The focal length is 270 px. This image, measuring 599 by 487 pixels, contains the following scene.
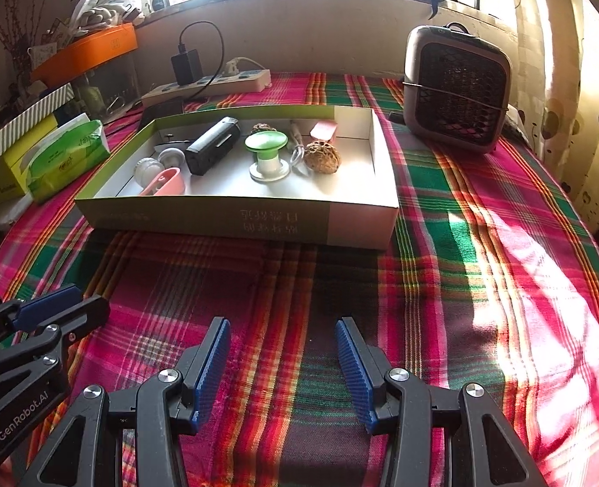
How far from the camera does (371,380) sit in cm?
7.4

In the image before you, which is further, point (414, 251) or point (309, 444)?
point (414, 251)

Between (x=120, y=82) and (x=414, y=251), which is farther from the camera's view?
(x=120, y=82)

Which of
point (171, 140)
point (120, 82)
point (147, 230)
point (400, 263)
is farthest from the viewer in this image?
point (120, 82)

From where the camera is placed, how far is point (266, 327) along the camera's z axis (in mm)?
132

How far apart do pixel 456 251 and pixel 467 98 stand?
170 millimetres

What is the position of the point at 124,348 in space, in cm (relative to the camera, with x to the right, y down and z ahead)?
(-10.0, 6.0, 12.1)

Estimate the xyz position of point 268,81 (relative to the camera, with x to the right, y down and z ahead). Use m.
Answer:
(-0.050, -0.295, 0.419)

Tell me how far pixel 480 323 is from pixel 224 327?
5.49 inches

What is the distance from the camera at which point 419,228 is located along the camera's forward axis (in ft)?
0.567

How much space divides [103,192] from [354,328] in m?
0.236

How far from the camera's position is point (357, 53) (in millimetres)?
453

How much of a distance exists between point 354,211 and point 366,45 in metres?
0.511

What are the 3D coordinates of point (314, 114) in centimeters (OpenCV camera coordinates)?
(1.6, -12.5, 23.8)

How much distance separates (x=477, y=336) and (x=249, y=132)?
267 millimetres

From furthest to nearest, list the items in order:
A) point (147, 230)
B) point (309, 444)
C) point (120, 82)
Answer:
point (120, 82), point (147, 230), point (309, 444)

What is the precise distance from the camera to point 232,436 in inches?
3.67

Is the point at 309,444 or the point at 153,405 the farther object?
the point at 309,444

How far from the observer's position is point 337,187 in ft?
0.660

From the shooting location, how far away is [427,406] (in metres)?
0.060

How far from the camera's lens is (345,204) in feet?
0.446

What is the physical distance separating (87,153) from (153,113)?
0.148 meters

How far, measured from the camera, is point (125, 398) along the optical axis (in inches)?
2.40
